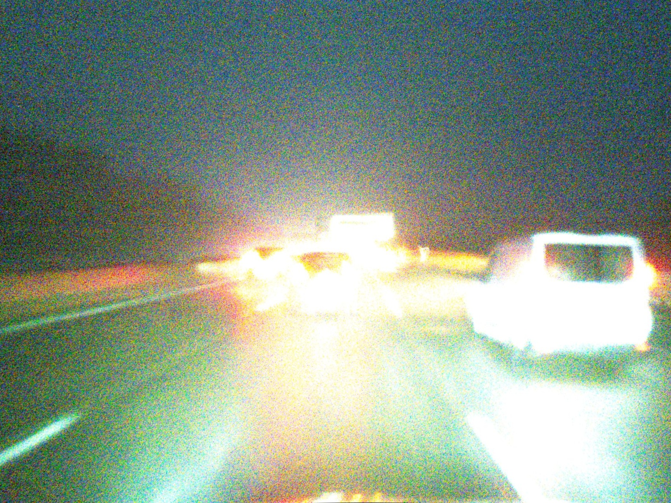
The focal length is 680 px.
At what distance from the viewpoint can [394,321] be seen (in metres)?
14.6

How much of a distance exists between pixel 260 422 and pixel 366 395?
1487 mm

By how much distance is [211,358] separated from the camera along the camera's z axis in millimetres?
10054

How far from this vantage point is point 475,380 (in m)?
8.27

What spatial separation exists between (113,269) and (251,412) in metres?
17.1

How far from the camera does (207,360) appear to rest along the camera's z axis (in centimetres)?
955

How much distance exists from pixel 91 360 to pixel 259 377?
277 cm

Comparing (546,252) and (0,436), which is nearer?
(0,436)

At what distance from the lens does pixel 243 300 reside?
2728 centimetres

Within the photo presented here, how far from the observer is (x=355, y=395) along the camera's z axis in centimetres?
740

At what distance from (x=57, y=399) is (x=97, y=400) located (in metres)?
0.42

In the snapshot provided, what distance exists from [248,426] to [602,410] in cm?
384

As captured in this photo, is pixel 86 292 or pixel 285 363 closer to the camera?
pixel 285 363

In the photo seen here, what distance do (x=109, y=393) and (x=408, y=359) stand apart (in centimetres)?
436

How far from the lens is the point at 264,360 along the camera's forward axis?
380 inches

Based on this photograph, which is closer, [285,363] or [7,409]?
[7,409]

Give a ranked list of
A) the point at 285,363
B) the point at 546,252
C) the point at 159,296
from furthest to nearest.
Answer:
1. the point at 159,296
2. the point at 285,363
3. the point at 546,252

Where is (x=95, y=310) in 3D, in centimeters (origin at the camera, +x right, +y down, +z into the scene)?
(-602, 143, 1731)

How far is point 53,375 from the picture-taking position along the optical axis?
8.56m

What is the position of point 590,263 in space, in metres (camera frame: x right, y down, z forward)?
(2.92, 0.13, 7.62)

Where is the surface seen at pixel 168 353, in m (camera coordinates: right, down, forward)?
(-2.51, 1.46, 10.33)

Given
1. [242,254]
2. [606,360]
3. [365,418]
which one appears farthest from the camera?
[242,254]

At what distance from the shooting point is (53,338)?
11789mm
